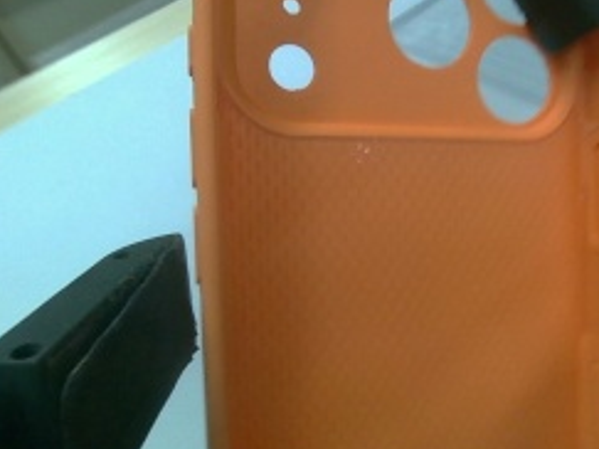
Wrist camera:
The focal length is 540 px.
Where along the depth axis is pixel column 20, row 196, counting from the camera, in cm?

roughly 31.5cm

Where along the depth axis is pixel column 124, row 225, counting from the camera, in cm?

roughly 28.0cm

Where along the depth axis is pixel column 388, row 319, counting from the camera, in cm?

roughly 9.5cm

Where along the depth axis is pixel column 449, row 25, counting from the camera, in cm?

roughly 32.9cm

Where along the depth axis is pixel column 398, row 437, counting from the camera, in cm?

roughly 9.7cm

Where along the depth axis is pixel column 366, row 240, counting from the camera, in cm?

roughly 9.4cm

